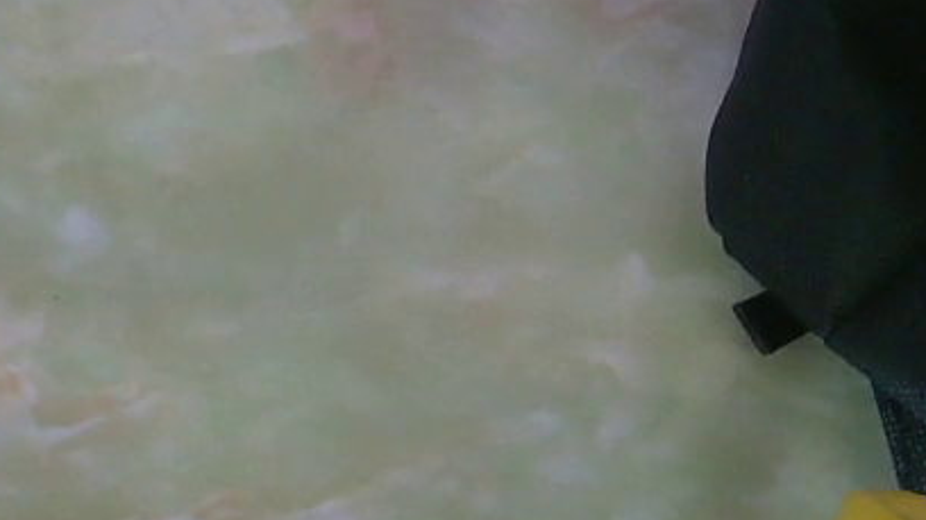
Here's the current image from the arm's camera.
fingertips to the bag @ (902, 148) along approach axis: 6 cm.
the bag offset from gripper (L/R): Right: 8 cm.
Own-frame vertical end effector shift toward the bag: Up.
